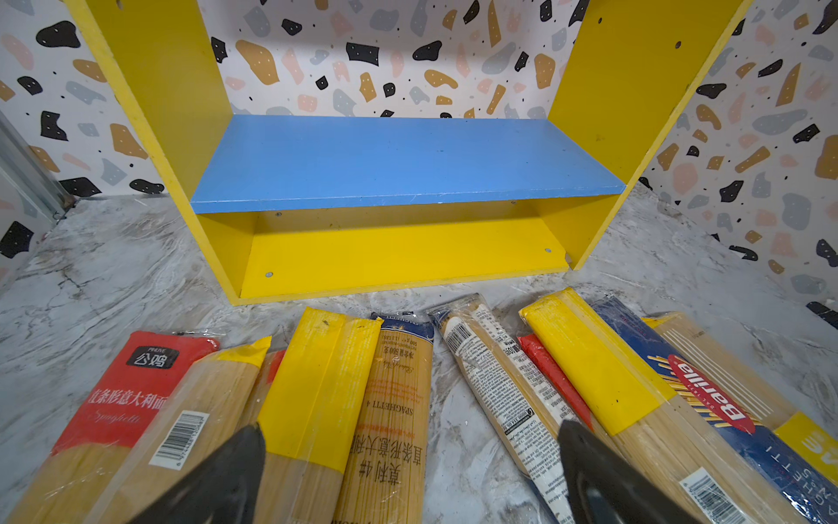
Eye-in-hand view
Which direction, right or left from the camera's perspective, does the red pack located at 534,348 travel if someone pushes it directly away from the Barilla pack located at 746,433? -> left
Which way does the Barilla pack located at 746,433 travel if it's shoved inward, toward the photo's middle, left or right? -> left
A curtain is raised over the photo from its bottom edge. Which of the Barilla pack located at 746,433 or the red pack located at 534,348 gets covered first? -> the Barilla pack
